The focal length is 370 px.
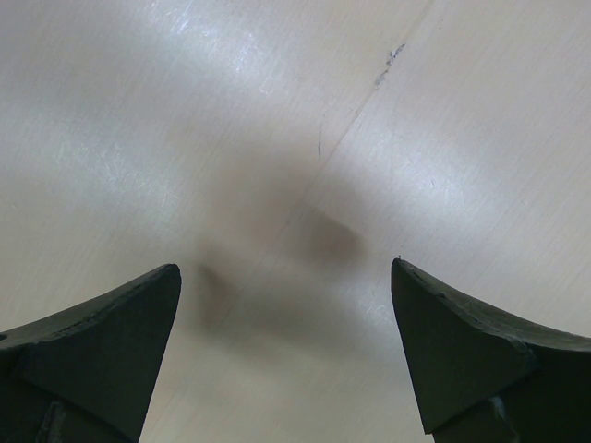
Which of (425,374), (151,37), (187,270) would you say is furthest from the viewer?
(187,270)

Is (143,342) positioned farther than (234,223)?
No

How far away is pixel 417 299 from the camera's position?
11.8cm

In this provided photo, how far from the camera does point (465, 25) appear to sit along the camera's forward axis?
151 mm

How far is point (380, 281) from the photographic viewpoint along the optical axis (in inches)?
6.90

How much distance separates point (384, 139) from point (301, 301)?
0.275 ft

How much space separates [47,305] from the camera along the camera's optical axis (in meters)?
0.169

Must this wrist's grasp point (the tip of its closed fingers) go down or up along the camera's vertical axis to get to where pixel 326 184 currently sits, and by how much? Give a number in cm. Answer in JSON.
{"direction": "up", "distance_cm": 3.7}

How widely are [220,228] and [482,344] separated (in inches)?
4.62

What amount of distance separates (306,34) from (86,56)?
89mm

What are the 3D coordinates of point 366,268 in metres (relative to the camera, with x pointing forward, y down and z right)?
(0.173, 0.021, 0.033)

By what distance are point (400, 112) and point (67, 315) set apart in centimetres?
14.2

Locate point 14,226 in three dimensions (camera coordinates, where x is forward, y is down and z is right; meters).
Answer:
(0.159, 0.001, -0.125)

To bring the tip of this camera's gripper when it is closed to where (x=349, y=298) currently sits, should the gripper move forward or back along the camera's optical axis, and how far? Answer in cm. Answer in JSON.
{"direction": "forward", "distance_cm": 2.7}

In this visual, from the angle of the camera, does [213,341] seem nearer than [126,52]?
No

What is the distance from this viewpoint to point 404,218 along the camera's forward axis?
0.553 feet

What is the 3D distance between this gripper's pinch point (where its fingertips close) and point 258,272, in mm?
25

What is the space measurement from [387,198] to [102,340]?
0.406ft

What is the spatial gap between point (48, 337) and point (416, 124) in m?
0.150

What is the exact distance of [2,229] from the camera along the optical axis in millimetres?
159

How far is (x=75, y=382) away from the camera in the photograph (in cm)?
8.0

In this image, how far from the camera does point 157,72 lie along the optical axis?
148mm

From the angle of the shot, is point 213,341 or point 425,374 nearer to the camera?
point 425,374

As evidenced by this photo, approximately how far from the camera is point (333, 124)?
0.157 metres

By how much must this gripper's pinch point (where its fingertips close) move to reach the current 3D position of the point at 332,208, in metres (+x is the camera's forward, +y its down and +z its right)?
(0.016, -0.026, 0.021)

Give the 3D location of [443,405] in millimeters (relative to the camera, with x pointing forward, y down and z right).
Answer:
(98, 49, 40)

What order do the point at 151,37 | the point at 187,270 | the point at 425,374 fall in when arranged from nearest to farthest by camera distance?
the point at 425,374, the point at 151,37, the point at 187,270
